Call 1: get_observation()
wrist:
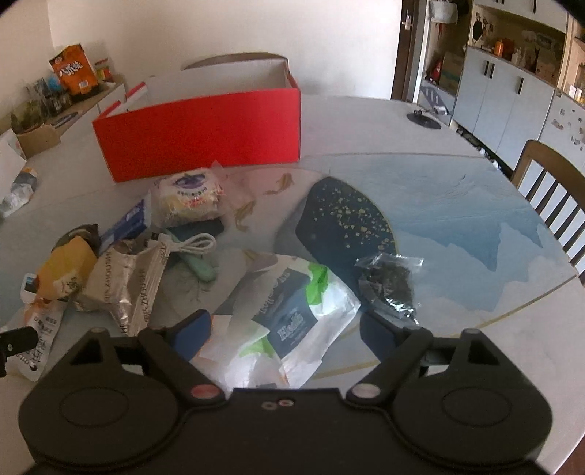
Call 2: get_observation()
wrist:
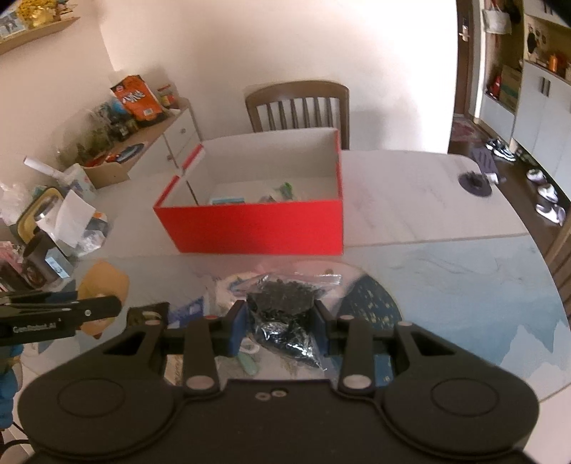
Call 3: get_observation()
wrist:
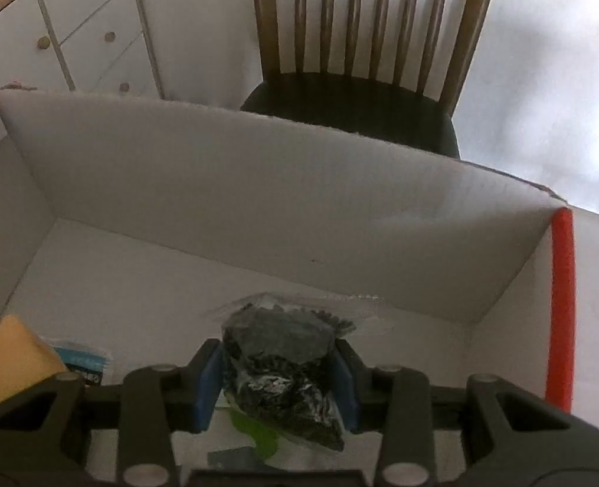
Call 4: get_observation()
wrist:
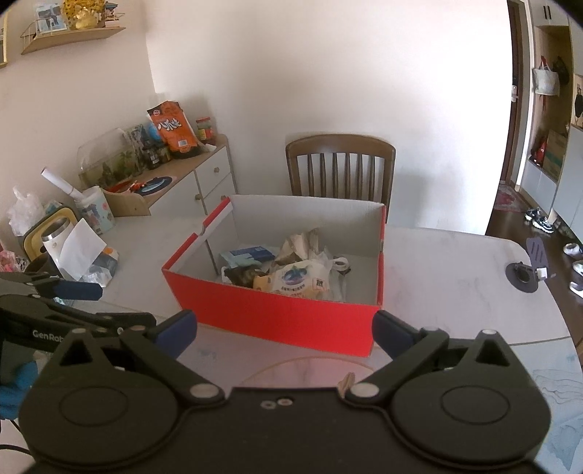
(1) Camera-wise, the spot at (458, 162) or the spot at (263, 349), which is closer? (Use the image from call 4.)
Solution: The closer one is the spot at (263, 349).
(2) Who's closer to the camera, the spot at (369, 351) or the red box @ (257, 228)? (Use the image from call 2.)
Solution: The spot at (369, 351) is nearer.
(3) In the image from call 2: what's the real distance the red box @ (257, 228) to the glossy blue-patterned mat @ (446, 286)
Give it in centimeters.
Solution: It's about 28.3 centimeters.
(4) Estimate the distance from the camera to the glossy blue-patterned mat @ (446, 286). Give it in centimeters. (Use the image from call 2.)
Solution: Depth: 32.0 centimeters.
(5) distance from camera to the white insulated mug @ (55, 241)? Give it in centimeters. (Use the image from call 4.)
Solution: About 44.0 centimeters from the camera.
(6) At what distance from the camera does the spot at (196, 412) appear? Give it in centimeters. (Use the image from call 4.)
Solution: I'd say 4.8 centimeters.
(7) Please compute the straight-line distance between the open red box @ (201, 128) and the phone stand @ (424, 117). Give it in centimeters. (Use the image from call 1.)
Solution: Estimated: 49.0 centimeters.
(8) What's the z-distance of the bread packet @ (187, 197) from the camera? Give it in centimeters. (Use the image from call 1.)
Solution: The bread packet @ (187, 197) sits about 25.4 centimeters away.
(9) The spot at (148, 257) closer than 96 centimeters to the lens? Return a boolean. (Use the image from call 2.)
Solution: true
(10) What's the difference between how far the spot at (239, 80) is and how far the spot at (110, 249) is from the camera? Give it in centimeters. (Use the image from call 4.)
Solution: About 45.5 centimeters further away.
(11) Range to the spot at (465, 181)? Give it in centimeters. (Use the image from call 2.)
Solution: Estimated at 45.7 centimeters.
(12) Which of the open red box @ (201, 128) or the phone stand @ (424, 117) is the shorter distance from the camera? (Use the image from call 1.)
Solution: the open red box
